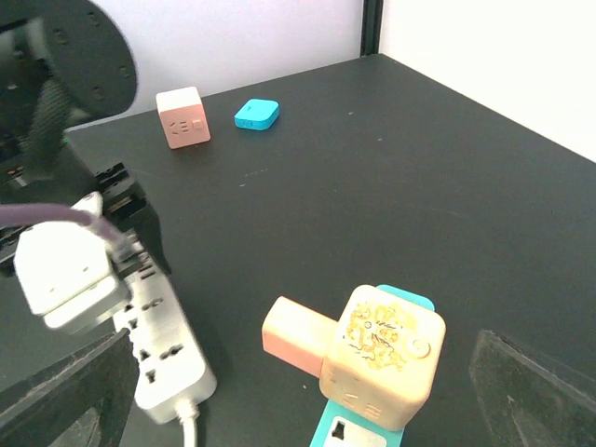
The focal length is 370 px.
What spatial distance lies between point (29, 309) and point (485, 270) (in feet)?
1.388

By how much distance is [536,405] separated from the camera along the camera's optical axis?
7.3 centimetres

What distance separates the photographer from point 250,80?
0.706 m

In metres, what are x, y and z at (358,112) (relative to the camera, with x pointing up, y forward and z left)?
(0.177, 0.564, -0.097)

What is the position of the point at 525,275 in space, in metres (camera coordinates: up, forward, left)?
(-0.044, 0.331, -0.209)

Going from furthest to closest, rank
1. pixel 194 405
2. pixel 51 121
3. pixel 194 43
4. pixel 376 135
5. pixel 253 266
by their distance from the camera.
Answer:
pixel 194 43 → pixel 376 135 → pixel 253 266 → pixel 194 405 → pixel 51 121

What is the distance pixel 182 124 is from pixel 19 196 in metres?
0.312

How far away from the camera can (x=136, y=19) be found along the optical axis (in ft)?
1.845

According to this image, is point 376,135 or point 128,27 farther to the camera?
point 128,27

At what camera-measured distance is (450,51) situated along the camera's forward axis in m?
0.603

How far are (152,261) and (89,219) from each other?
0.154 meters

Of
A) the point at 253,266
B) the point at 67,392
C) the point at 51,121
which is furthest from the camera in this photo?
the point at 253,266

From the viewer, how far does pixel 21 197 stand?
213 mm

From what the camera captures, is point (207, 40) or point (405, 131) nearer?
point (405, 131)

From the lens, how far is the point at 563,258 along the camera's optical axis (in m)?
0.342

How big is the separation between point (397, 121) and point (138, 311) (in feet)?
1.426

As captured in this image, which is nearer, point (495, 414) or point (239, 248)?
point (495, 414)

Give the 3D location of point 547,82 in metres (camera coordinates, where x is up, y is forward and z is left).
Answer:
(0.191, 0.477, -0.331)

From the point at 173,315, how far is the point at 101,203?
99 millimetres

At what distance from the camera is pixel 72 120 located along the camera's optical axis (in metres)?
0.171

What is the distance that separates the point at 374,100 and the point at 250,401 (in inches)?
19.51

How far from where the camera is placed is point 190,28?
0.604 meters

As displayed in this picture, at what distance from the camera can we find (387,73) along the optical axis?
669 mm
